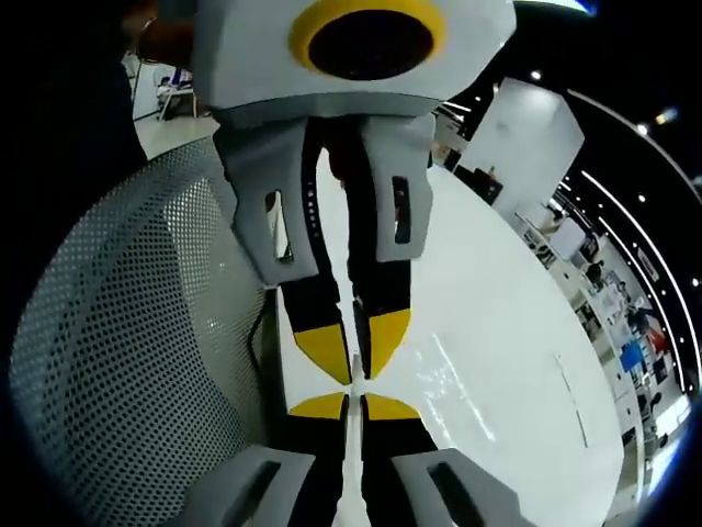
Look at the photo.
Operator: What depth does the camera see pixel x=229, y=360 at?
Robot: It's 15.9 cm away.
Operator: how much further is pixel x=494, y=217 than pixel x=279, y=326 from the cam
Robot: Approximately 80.8 cm.
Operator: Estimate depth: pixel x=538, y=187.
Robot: Its depth is about 181.7 cm.
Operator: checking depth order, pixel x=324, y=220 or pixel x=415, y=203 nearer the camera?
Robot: Looks like pixel x=415, y=203.
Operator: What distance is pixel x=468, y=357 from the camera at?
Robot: Looks like 27.6 cm.
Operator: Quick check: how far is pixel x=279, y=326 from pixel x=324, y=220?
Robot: They're about 21.7 cm apart.
